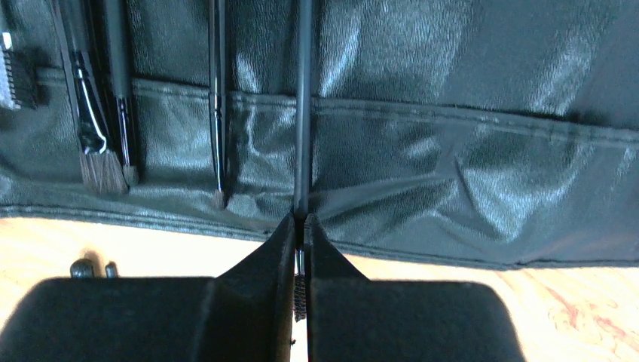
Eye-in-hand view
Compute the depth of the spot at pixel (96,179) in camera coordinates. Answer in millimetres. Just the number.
141

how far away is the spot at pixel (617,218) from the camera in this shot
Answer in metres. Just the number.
0.145

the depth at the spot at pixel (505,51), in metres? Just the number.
0.122

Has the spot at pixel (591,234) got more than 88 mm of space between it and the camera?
Yes.

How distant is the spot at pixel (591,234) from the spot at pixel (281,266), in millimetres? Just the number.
152

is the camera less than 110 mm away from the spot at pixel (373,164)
No.

